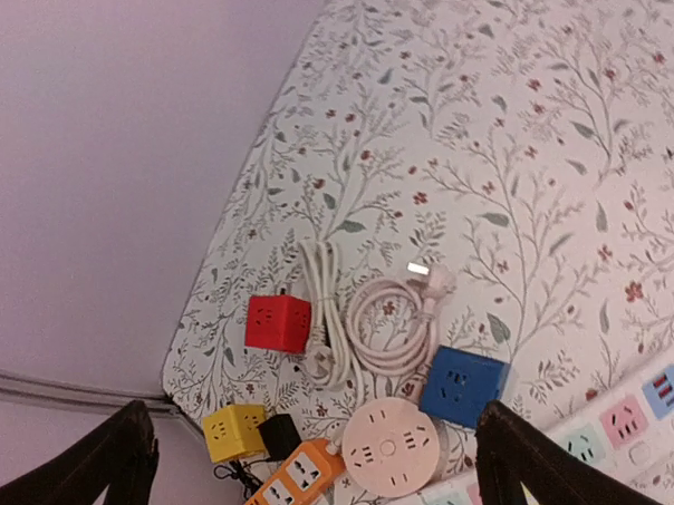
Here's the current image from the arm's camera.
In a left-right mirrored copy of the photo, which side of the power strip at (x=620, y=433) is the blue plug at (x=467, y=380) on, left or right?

right

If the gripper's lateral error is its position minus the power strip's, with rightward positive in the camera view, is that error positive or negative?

negative

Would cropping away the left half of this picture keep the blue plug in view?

yes

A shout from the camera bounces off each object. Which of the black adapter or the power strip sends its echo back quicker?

the power strip

